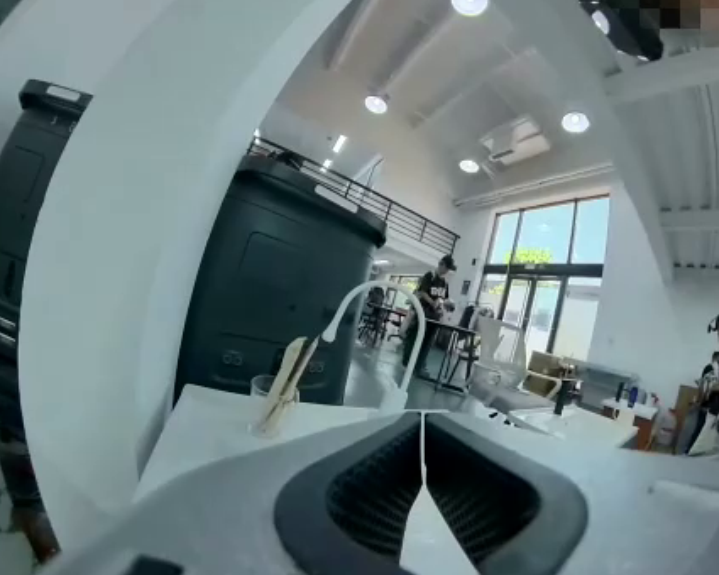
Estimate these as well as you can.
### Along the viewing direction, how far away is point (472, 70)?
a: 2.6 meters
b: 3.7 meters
b

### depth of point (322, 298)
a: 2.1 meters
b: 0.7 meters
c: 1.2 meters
b

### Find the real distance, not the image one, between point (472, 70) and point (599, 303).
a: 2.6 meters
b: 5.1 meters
b

